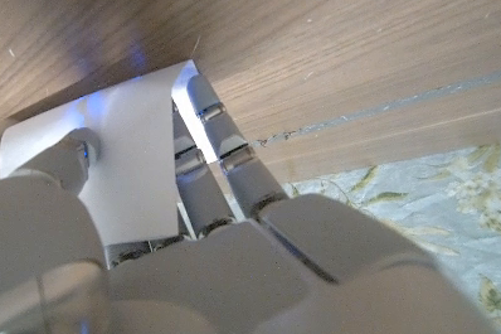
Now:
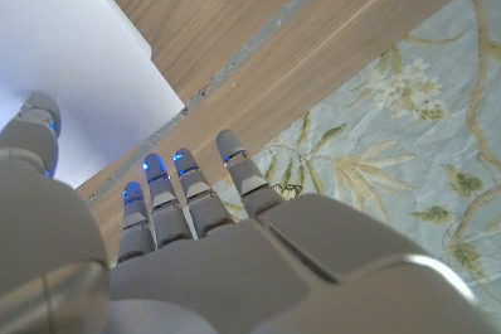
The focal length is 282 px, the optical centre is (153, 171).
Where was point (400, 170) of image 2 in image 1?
[437, 260]
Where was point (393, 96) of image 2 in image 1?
[469, 191]
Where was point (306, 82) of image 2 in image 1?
[387, 148]
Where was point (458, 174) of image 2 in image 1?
[492, 290]
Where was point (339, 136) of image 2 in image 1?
[394, 202]
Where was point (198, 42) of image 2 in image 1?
[303, 106]
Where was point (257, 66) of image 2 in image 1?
[346, 129]
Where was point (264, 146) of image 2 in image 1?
[318, 177]
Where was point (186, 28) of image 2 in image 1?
[299, 97]
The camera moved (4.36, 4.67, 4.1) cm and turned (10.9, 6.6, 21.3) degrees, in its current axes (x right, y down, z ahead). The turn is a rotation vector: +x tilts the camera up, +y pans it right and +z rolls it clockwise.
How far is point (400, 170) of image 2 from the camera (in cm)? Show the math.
Same point in image 1: (437, 260)
Lens distortion: small, but non-square pixels can throw off triangulation
Depth ~ 37.9 cm
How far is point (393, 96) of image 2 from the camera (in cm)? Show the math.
Same point in image 1: (469, 191)
Lens distortion: small, but non-square pixels can throw off triangulation
Depth ~ 38.8 cm
